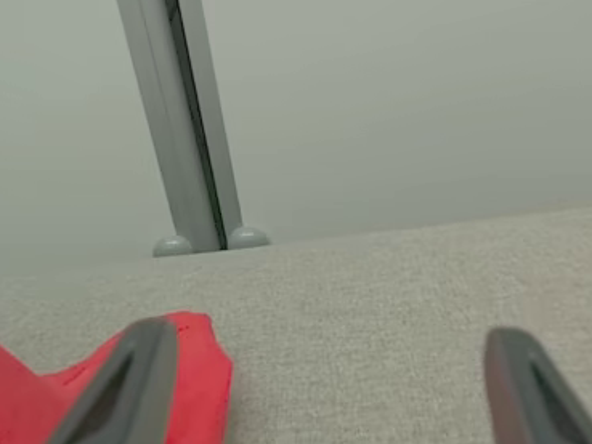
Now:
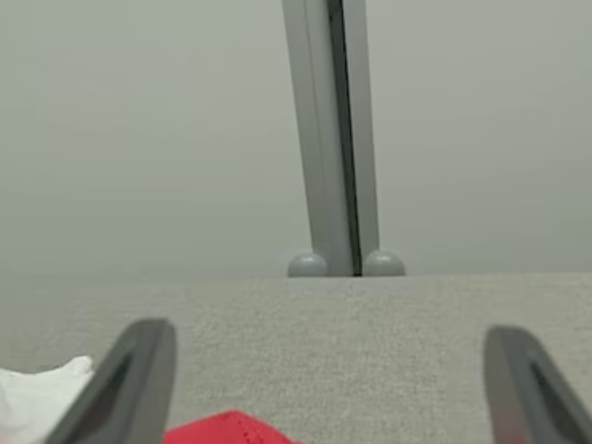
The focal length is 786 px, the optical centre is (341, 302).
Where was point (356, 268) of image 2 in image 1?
[221, 243]
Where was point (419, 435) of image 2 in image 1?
[235, 401]
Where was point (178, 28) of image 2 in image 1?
[5, 13]
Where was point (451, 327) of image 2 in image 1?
[279, 293]
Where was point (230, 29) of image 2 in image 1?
[60, 11]
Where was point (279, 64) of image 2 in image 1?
[116, 44]
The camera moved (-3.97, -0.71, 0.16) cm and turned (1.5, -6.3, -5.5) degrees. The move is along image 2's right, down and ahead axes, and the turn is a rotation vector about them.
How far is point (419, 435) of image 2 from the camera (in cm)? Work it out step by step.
Match in image 1: (235, 401)
Lens distortion: small
With the camera's turn undone = (235, 401) rotated by (-1.5, 6.3, 5.5) degrees = (312, 414)
Parallax in x = 312 - 419 = -107 px
Pixels from centre = 312 - 341 = -29 px
Depth = (focal length * move right - pixels from centre * move ahead) / parallax = (786 * (-3.97) - (-29) * 0.16) / (-107) = (-3120.42 - (-4.64)) / (-107) = -3115.78 / (-107) = 29.1 cm
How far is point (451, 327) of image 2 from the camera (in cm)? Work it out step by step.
Match in image 1: (279, 293)
Lens distortion: small
With the camera's turn undone = (279, 293) rotated by (-1.5, 6.3, 5.5) degrees = (366, 312)
Parallax in x = 366 - 451 = -85 px
Pixels from centre = 366 - 341 = 25 px
Depth = (focal length * move right - pixels from centre * move ahead) / parallax = (786 * (-3.97) - 25 * 0.16) / (-85) = (-3120.42 - 4) / (-85) = -3124.42 / (-85) = 36.8 cm
